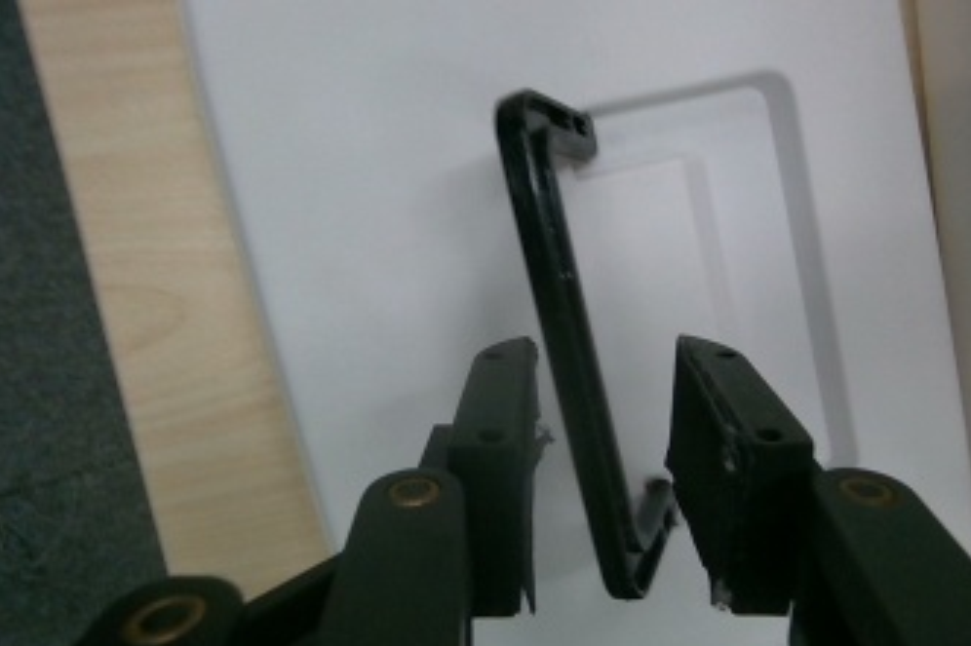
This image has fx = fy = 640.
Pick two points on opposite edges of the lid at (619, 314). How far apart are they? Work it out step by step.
Real size: about 17.9 cm
Edges: (282, 369), (938, 263)
Size in pixels = sqrt((938 - 282)^2 + (369 - 263)^2) = 665 px
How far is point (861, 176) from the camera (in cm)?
17.0
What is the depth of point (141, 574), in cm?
85.3
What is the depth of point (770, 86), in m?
0.164
